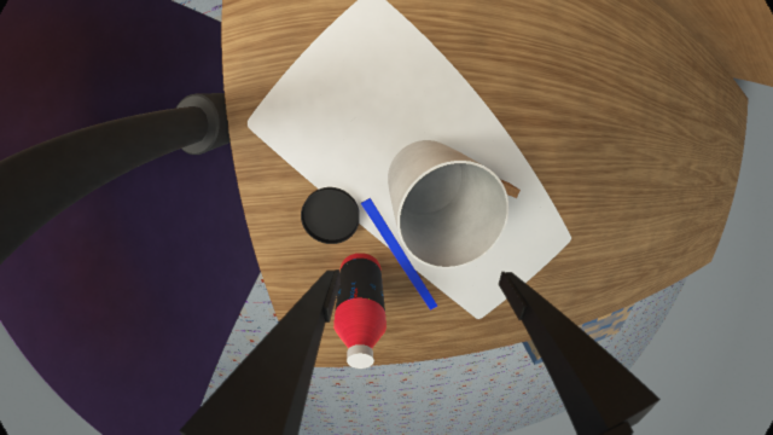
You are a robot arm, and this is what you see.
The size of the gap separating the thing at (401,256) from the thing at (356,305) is 29 mm.
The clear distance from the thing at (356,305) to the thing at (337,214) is 33 mm.
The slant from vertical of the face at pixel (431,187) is 90 deg.
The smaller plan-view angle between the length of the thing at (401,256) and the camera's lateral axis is 61 deg.
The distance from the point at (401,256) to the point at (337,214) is 123 mm.
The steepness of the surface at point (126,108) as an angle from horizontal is 90 deg.
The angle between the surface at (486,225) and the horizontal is 90 deg.
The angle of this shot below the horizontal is 65 deg.
